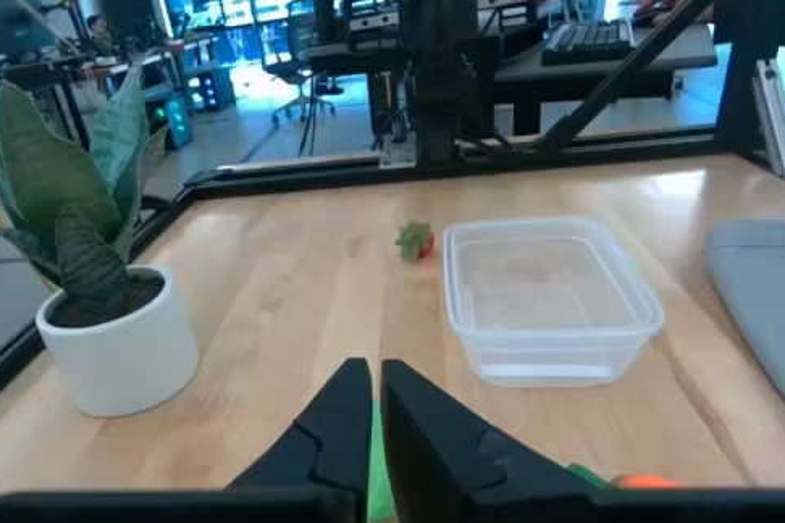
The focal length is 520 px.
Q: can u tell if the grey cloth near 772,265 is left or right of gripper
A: Right
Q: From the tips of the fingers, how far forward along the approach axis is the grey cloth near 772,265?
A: 28.0 centimeters
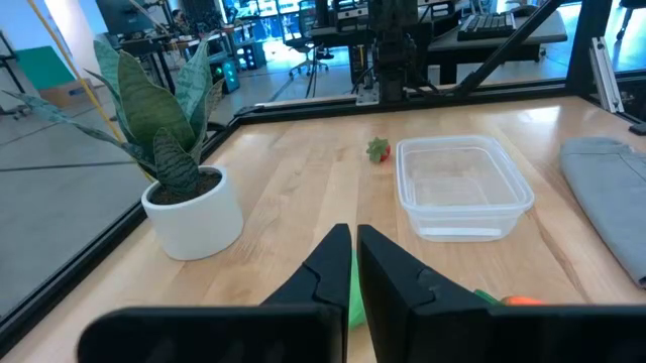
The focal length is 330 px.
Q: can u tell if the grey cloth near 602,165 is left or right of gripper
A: Right
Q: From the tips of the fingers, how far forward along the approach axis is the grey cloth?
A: 27.9 centimeters
